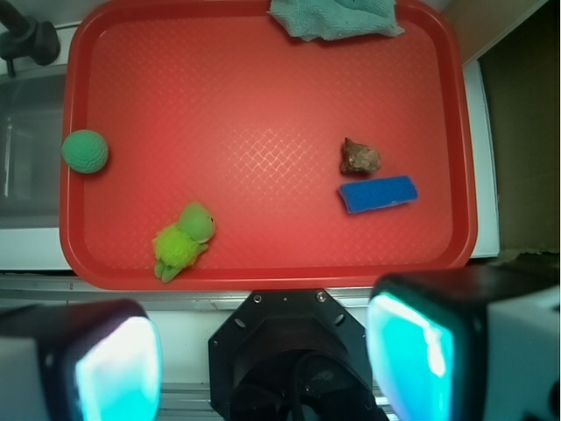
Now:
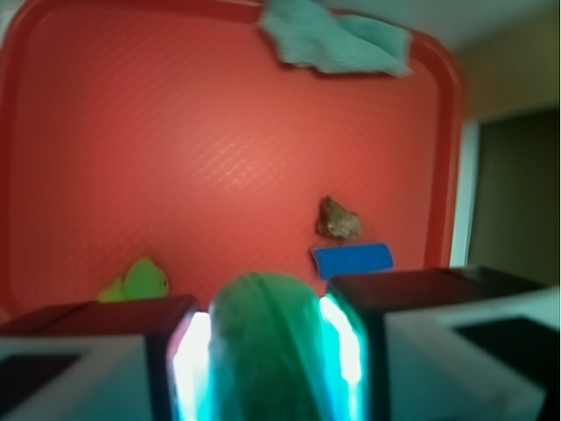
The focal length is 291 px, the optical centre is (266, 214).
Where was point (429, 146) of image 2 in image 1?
[433, 88]
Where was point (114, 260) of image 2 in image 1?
[169, 211]
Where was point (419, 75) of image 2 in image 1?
[411, 32]
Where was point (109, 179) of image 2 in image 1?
[162, 145]
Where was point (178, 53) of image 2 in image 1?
[209, 44]
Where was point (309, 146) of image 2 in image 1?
[324, 100]
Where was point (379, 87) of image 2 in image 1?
[377, 46]
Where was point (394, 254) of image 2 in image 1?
[418, 187]
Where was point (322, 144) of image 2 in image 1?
[334, 97]
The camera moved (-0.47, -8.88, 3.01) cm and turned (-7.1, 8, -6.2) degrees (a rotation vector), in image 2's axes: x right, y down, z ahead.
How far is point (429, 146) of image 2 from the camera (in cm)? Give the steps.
In image 1: (433, 88)
Lens distortion: too large to triangulate
Estimated depth ≈ 27.5 cm
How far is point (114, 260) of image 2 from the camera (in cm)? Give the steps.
In image 1: (169, 211)
Lens distortion: small
With the camera's turn undone = (169, 211) rotated by (7.1, -8, 6.2) degrees = (123, 160)
Disparity in y = 160 − 260 = -100 px
Pixels from centre = 160 − 214 = -54 px
Depth = (focal length × move down − pixels from centre × move ahead) / disparity = (291 × (-8.88) − (-54) × 3.01) / (-100) = (-2584.08 − (-162.54)) / (-100) = -2421.54 / (-100) = 24.2 cm
